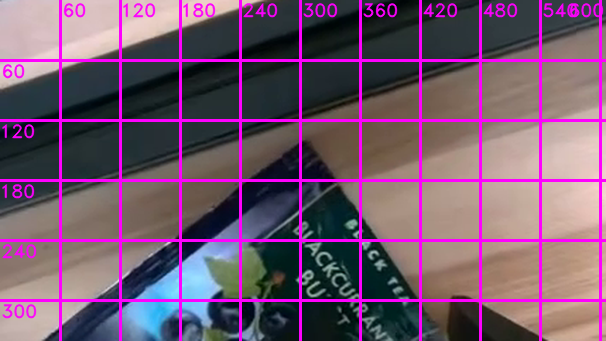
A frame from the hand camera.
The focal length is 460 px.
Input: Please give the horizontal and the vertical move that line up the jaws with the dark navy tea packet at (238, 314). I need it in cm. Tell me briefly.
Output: Shift 3.4 centimeters left and 0.8 centimeters up.
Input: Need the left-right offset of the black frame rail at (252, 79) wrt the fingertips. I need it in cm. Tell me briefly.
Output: From here, 2.9 centimeters left.
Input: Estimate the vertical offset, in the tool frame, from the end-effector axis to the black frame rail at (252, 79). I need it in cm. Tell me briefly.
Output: Offset is 5.4 centimeters up.
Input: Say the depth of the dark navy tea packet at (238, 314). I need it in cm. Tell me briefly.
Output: Somewhere near 9.5 centimeters.
